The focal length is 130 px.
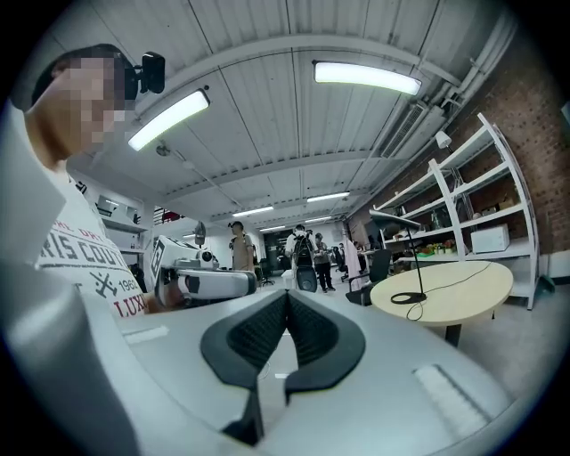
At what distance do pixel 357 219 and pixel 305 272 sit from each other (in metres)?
4.162

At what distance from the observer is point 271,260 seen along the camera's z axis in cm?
538.6

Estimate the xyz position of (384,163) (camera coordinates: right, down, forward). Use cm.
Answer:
(244.4, -154.1, 278.3)

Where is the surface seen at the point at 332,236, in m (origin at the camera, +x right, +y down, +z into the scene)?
(1.771, 0.453, 5.049)

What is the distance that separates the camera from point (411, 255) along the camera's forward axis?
2.063 m

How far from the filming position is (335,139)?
2042 mm

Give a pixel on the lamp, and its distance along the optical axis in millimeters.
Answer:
[394,220], 649 millimeters

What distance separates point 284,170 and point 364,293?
232.4 cm

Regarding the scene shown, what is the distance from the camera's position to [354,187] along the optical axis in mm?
4109

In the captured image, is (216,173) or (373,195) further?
(373,195)

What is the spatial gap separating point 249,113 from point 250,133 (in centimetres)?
33.7

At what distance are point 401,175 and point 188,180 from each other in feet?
16.120

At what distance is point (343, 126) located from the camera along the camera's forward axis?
68.64 inches

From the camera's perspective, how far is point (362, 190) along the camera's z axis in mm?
4226

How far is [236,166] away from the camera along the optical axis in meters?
2.426

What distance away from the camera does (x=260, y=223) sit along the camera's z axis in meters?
5.378

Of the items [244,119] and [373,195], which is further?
[373,195]
